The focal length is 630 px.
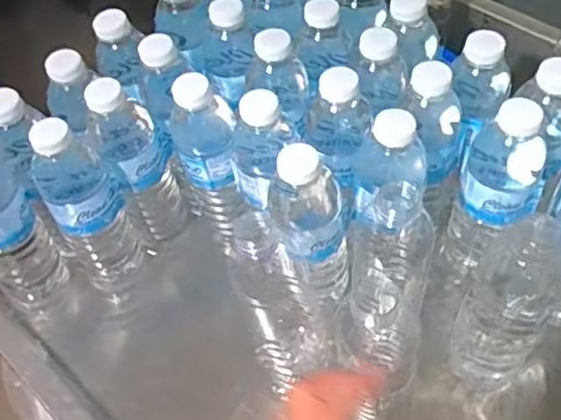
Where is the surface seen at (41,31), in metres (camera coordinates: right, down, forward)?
(-0.430, -0.321, 1.123)

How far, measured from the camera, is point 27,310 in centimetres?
63.0

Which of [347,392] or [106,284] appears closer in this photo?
[347,392]

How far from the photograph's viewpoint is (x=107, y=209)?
0.560 meters

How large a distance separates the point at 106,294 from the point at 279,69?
295 millimetres

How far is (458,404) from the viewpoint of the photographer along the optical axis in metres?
0.546

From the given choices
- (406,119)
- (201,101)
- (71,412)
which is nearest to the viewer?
(406,119)

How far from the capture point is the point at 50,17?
1.125m

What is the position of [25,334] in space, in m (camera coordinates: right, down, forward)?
(-0.253, 0.124, 0.621)

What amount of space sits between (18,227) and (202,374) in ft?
0.700

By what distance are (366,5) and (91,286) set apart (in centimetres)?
40.0

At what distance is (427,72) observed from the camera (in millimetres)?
501

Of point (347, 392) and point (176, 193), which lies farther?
point (176, 193)

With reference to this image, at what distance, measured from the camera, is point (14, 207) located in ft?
1.768

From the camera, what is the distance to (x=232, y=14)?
57.0cm

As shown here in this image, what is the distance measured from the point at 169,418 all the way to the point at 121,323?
117 mm

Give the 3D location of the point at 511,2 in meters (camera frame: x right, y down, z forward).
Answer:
(0.285, -0.256, 0.771)

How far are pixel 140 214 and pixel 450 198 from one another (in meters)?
0.303

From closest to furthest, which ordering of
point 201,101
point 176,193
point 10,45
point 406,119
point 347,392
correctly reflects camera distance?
point 347,392
point 406,119
point 201,101
point 176,193
point 10,45

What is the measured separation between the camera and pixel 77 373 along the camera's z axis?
1.989ft

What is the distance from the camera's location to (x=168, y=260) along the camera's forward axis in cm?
66.5

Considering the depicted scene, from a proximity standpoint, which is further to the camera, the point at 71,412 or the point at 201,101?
the point at 71,412

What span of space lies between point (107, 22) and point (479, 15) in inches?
16.00
